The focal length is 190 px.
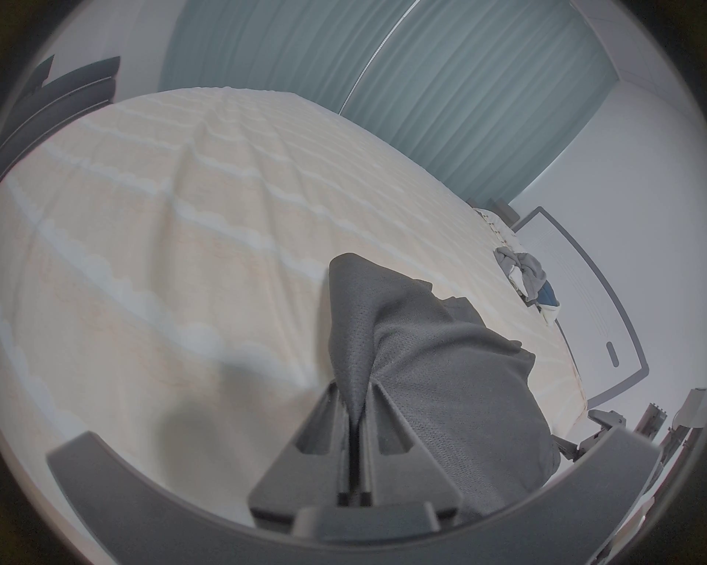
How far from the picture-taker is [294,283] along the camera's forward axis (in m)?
0.12

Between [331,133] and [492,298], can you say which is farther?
[331,133]

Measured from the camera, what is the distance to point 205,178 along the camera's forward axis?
4.88 inches

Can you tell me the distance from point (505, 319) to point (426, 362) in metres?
0.29

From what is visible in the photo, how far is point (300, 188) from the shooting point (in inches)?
7.28

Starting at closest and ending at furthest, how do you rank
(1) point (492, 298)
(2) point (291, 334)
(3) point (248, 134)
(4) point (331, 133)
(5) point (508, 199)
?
(2) point (291, 334) → (3) point (248, 134) → (1) point (492, 298) → (4) point (331, 133) → (5) point (508, 199)

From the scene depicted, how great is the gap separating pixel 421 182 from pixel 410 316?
2.123 feet

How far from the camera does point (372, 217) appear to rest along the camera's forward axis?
0.23 meters

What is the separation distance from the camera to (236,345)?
0.08 metres

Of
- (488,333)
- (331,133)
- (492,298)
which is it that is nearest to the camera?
(488,333)

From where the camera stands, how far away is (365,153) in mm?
448

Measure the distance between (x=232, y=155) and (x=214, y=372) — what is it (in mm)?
210

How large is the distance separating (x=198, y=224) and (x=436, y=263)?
0.27 meters

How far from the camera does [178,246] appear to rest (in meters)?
0.09

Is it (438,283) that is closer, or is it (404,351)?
(404,351)

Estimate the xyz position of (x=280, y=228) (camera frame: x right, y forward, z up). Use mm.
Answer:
(-55, 138, 42)

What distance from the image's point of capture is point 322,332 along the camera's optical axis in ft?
0.37

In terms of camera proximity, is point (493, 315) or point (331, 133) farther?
point (331, 133)

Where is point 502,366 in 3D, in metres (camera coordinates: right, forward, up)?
(0.171, 0.171, -0.095)

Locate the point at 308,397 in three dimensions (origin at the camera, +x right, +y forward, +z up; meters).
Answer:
(-0.022, 0.087, -0.058)

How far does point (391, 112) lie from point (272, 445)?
160.1 cm

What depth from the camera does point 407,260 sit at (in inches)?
8.37

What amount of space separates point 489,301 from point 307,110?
2.640 feet
